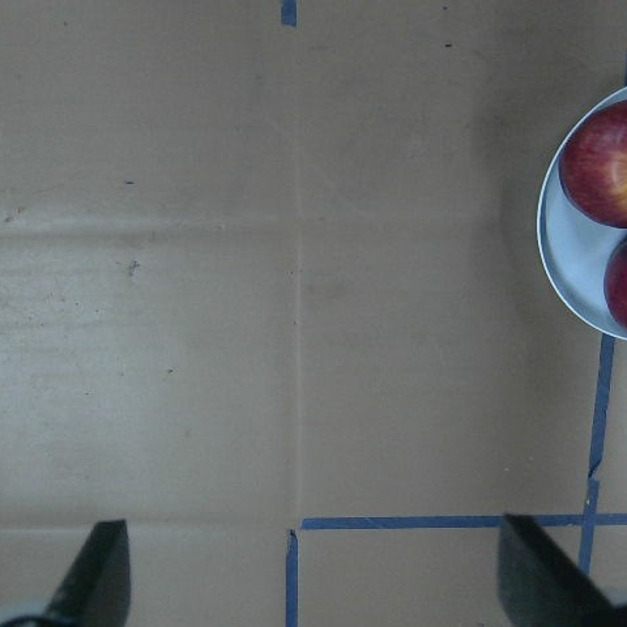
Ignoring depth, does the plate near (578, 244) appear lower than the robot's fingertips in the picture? no
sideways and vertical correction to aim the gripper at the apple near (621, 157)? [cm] 19.8 right, 13.0 up
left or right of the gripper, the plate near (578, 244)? right
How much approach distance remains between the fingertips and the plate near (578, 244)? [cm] 28.3
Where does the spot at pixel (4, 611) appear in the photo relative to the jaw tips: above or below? below
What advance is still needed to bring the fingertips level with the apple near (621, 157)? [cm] 21.6
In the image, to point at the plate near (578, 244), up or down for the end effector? up
